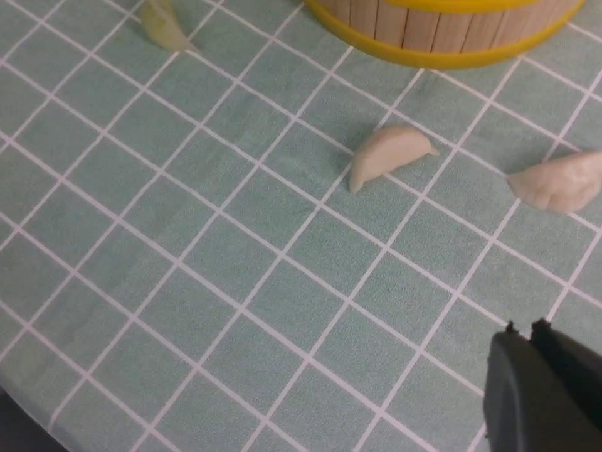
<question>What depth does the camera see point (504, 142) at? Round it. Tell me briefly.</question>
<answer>The depth of point (504, 142) is 0.36 metres.</answer>
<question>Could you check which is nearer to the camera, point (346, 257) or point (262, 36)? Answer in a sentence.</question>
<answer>Checking point (346, 257) against point (262, 36), the one with less depth is point (346, 257).</answer>
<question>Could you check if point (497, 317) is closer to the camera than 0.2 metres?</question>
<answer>No.</answer>
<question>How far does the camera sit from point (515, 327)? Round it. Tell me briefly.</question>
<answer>Measured from the camera, point (515, 327) is 0.32 metres away.</answer>
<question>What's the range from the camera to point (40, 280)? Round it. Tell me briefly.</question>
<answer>The photo places point (40, 280) at a depth of 0.35 metres.</answer>
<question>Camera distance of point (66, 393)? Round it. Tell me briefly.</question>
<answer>The distance between the lens and point (66, 393) is 0.32 metres.</answer>
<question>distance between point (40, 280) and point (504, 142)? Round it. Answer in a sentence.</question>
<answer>A straight line from point (40, 280) to point (504, 142) would be 0.30 metres long.</answer>
